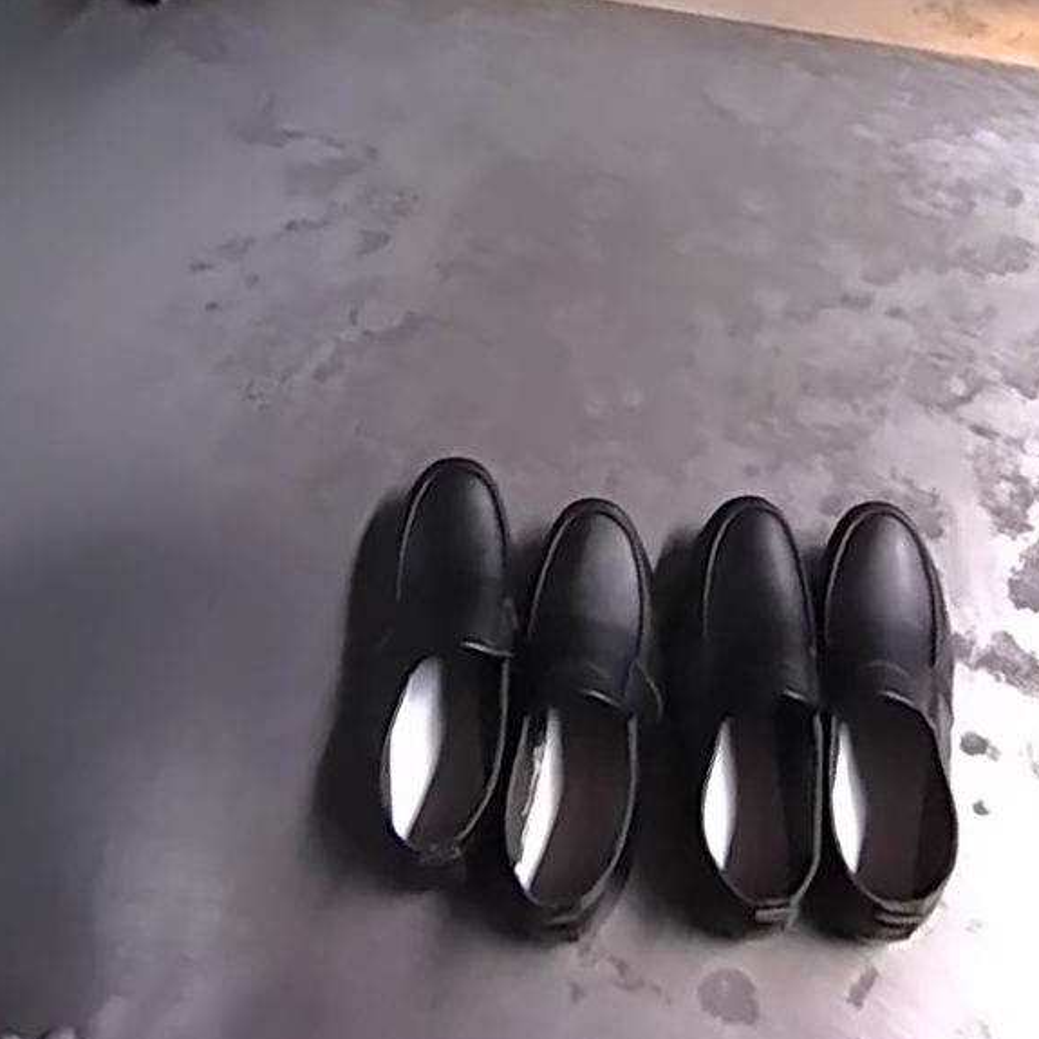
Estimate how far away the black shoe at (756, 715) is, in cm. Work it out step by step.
Opposite edges: (751, 496), (748, 934)
Actual size across the view ≈ 29.2 cm
Size in the image = √((751 - 748)² + (934 - 496)²) = 438 px
Focal length ≈ 1090 px
Distance = focal length · actual size / size in the image = 1090 · 29.2 / 438 = 72.7 cm
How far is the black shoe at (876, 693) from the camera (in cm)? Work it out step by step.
Opposite edges: (895, 506), (881, 941)
Actual size across the view ≈ 29.1 cm
Size in the image = √((895 - 881)² + (941 - 506)²) = 435 px
Distance = focal length · actual size / size in the image = 1090 · 29.1 / 435 = 72.9 cm
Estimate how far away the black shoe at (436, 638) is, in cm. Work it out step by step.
Opposite edges: (469, 458), (428, 868)
Actual size across the view ≈ 27.7 cm
Size in the image = √((469 - 428)² + (868 - 458)²) = 412 px
Distance = focal length · actual size / size in the image = 1090 · 27.7 / 412 = 73.3 cm
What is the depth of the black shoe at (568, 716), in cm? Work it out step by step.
Opposite edges: (612, 501), (554, 934)
Actual size across the view ≈ 28.9 cm
Size in the image = √((612 - 554)² + (934 - 501)²) = 437 px
Distance = focal length · actual size / size in the image = 1090 · 28.9 / 437 = 72.1 cm
